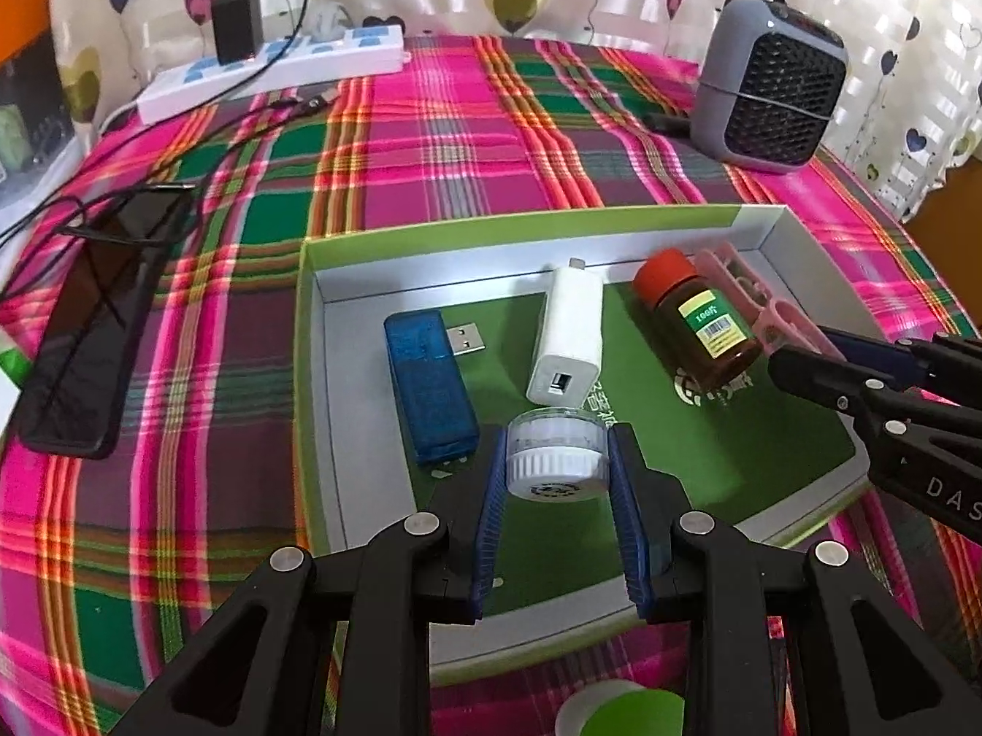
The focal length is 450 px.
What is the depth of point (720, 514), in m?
0.144
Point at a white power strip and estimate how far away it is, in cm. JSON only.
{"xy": [369, 51], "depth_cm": 29.7}
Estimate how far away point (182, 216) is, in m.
0.179
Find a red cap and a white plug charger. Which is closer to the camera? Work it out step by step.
Red cap: at (669, 268), depth ≈ 17.8 cm
White plug charger: at (567, 357), depth ≈ 13.6 cm
Compare the depths: 13.6 < 17.8
Answer: white plug charger
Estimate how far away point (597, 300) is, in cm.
15.3
